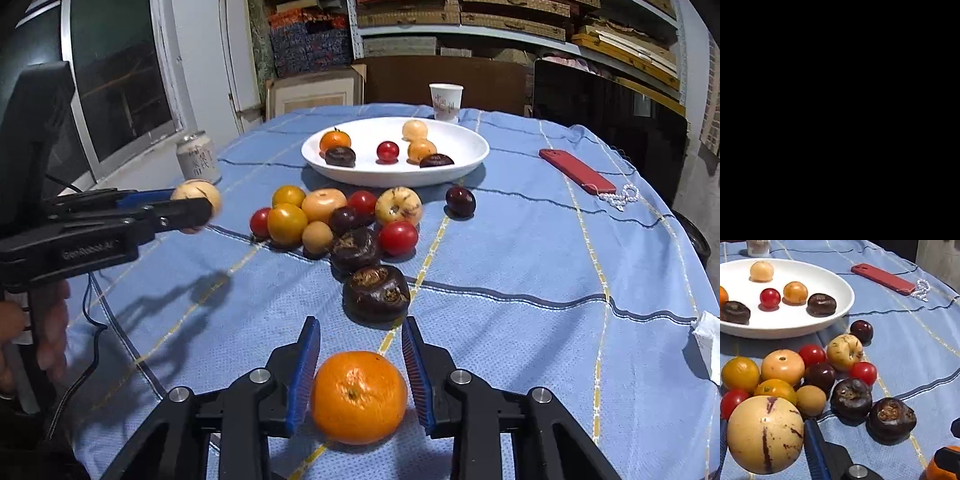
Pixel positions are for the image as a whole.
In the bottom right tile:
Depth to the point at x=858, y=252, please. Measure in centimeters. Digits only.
68.3

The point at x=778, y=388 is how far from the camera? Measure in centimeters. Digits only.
19.6

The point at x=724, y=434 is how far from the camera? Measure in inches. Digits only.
3.9

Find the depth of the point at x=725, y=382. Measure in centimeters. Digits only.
20.3

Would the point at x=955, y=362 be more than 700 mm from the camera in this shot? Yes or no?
no

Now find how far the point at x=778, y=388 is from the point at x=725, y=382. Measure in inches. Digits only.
2.1

